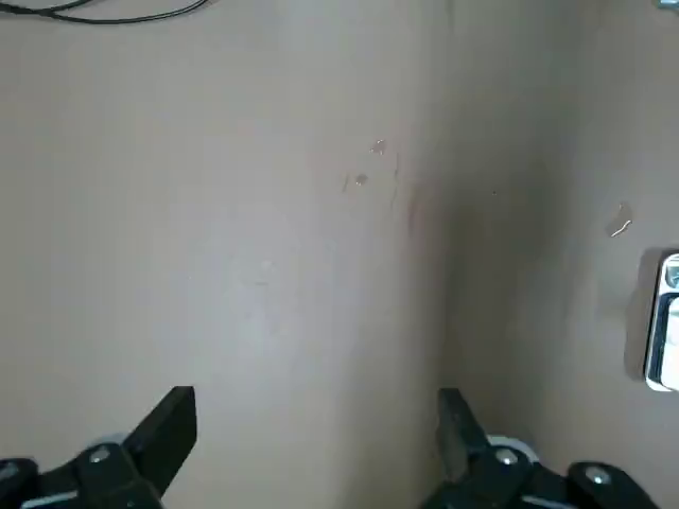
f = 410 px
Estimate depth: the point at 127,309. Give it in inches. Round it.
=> Approximately 25 inches
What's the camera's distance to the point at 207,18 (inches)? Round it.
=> Approximately 22 inches
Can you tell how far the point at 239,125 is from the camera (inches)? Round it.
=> Approximately 23 inches
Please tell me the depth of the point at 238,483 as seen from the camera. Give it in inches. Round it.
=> Approximately 26 inches
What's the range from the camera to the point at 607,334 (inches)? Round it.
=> Approximately 24 inches
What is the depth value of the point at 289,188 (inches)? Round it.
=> Approximately 24 inches
